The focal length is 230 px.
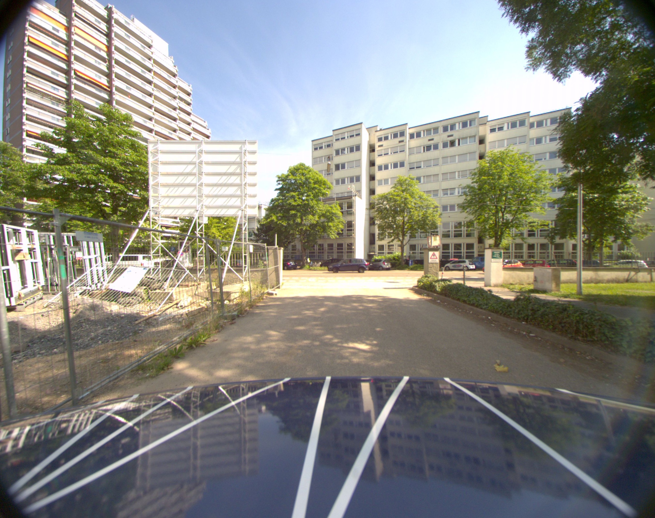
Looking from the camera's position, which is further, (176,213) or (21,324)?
(176,213)

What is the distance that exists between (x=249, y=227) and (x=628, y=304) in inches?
1852

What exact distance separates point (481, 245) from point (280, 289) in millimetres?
43168

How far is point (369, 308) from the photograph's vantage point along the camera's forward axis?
7.38 m

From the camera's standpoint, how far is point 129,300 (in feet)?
25.3

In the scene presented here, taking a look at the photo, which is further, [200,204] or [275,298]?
[200,204]

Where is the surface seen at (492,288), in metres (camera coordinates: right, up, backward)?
(7.77, -1.27, -10.89)

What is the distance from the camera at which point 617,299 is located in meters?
7.71

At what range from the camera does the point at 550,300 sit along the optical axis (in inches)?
321

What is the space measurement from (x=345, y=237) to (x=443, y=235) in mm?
17499

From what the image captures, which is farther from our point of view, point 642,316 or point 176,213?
point 176,213

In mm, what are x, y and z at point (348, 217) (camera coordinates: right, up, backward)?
(3332, 7461, -38610)

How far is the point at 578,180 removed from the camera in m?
5.48

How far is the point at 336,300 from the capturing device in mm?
8914

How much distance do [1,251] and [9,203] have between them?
17193mm

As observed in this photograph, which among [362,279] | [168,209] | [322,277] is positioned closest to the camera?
[168,209]

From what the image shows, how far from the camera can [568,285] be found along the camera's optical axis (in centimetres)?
1087

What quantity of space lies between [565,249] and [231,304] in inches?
2026

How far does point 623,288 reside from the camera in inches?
408

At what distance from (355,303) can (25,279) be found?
10.8 meters

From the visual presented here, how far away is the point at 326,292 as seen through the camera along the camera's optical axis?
10576mm

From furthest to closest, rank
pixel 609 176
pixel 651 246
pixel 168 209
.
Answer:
1. pixel 651 246
2. pixel 168 209
3. pixel 609 176

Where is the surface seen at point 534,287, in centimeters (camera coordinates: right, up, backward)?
(829, -105, -927)
